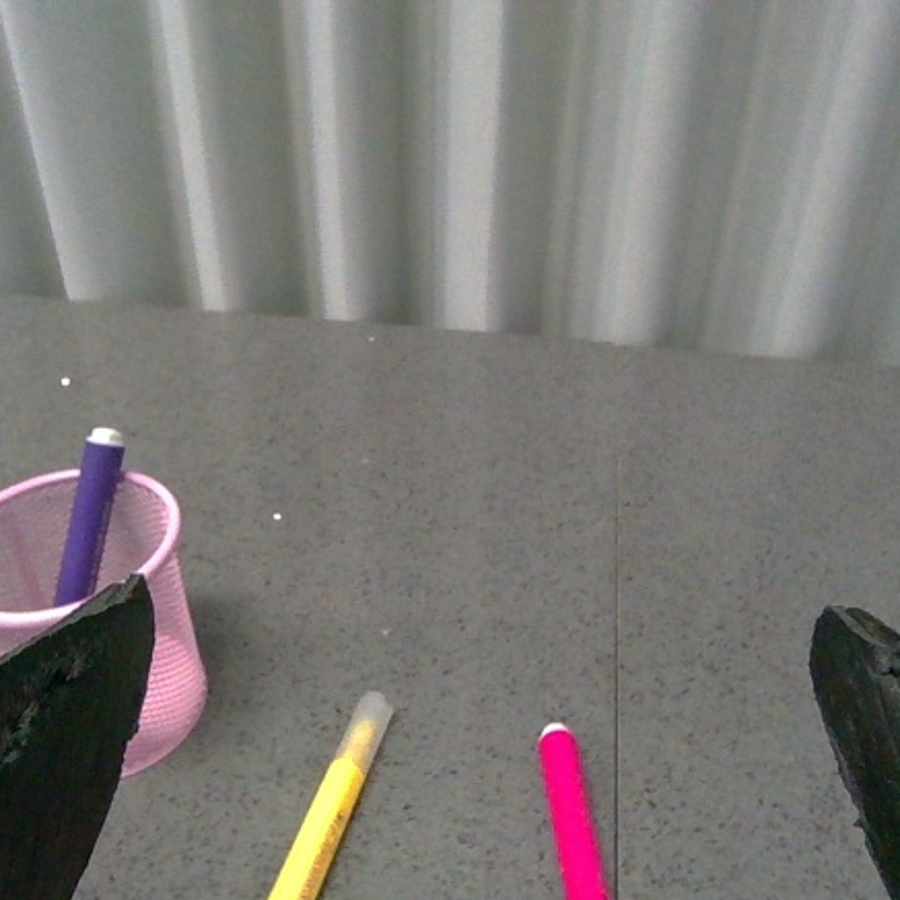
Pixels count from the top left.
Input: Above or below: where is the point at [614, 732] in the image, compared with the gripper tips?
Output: below
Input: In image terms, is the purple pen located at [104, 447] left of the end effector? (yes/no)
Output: yes
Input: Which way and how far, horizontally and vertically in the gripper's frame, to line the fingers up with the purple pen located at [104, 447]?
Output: left: 5.0 inches and down: 3.5 inches
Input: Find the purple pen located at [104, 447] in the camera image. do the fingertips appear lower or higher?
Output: lower
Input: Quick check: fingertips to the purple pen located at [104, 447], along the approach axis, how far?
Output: 7.5 inches
